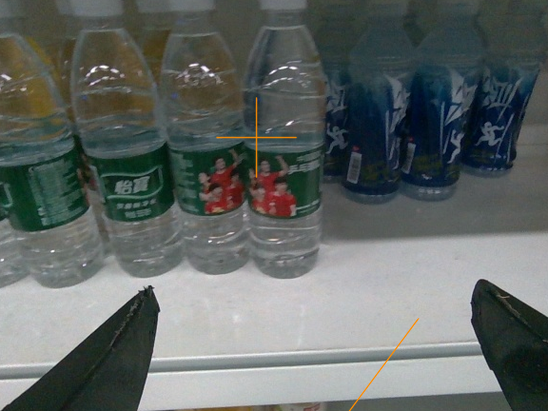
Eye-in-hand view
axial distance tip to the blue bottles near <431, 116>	0.337 m
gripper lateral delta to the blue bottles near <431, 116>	0.160 m to the right
